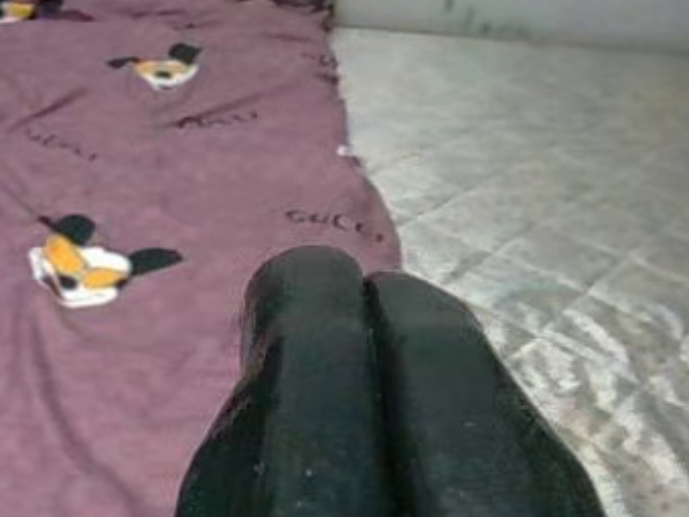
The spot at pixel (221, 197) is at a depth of 824 mm.
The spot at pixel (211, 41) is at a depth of 1171 mm.
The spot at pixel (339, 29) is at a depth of 1431 mm.
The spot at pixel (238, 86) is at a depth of 1051 mm.
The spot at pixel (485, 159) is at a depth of 1037 mm.
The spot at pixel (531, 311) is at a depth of 766 mm.
